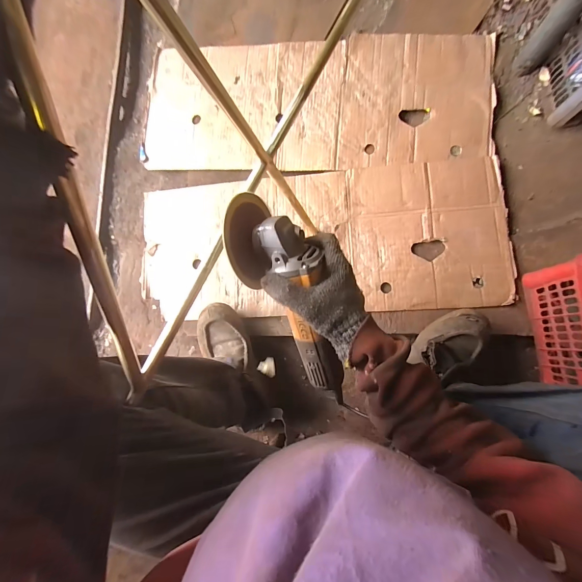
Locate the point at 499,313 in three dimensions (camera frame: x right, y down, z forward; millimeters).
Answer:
(443, 47, 626)

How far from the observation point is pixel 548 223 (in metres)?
0.62

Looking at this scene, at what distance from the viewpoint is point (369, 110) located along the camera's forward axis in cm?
67.5

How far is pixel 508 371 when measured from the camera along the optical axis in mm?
646

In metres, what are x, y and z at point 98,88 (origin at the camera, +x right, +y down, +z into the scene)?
(-0.546, -0.574, 0.833)

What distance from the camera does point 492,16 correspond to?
0.65 m

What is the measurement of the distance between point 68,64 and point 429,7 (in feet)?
3.31

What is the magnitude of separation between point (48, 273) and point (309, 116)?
670 millimetres

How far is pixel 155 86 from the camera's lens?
0.76m

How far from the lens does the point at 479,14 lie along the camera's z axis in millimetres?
645

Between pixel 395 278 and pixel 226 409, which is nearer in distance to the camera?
pixel 226 409

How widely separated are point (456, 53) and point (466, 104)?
0.386 ft

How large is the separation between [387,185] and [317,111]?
0.24 meters

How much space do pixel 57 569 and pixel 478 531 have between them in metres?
0.23

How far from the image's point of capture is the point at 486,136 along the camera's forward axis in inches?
25.12

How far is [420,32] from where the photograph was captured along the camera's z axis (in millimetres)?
662

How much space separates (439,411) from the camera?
310 mm

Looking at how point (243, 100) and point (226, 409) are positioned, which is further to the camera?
point (243, 100)

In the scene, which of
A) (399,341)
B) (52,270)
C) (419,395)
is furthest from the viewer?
(399,341)

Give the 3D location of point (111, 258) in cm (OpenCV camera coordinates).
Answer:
(-48.6, -8.9, 79.8)

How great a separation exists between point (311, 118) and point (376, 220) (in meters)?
0.29

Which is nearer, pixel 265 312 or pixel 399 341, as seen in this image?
pixel 399 341

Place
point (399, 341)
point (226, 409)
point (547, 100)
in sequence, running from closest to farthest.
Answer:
point (399, 341), point (226, 409), point (547, 100)
